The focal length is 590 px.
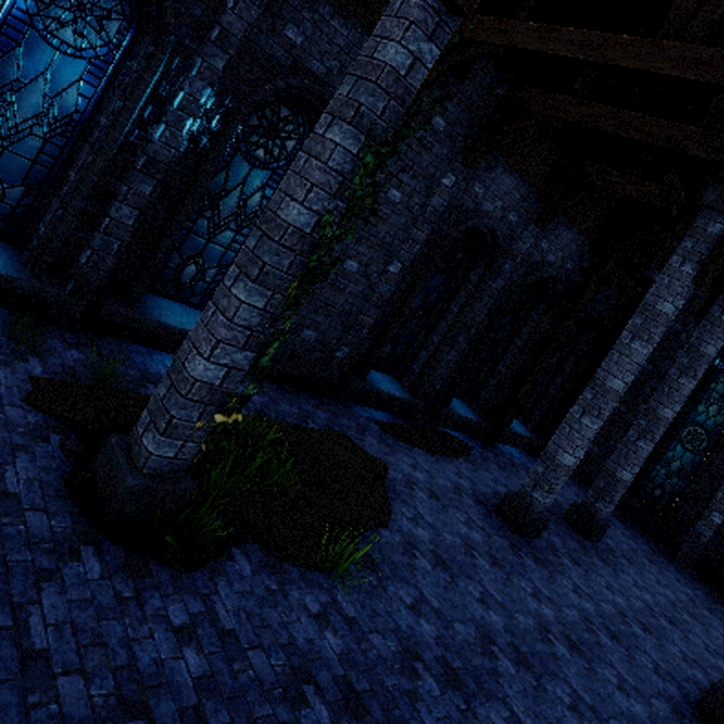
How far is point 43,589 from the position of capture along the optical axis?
4585 millimetres

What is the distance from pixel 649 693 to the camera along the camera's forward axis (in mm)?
8631

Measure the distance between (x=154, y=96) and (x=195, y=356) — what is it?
13.4ft

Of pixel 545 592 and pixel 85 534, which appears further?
pixel 545 592

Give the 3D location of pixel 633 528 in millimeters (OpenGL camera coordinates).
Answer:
(7577, -4494, -16976)

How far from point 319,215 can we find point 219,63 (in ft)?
12.7

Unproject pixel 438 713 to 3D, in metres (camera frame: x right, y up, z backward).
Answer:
(0.71, -3.12, -5.85)

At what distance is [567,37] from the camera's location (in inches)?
278

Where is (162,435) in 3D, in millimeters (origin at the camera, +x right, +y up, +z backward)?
(-1751, -600, -5394)

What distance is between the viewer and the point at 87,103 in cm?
723

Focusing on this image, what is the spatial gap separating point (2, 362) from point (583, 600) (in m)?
9.26

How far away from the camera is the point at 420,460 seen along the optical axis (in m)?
11.8

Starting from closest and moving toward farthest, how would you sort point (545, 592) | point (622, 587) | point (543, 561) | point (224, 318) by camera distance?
point (224, 318)
point (545, 592)
point (543, 561)
point (622, 587)

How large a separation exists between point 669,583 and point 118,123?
14638 mm

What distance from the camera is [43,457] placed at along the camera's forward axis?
18.9 feet

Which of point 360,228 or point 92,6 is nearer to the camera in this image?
point 92,6

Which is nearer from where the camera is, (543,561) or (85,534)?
(85,534)

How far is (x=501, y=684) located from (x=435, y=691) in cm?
112

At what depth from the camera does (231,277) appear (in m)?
5.24

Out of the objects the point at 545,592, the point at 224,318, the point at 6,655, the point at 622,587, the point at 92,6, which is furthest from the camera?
the point at 622,587

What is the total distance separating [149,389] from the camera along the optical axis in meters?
8.08

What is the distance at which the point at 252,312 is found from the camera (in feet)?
17.0

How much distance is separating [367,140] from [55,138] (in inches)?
189
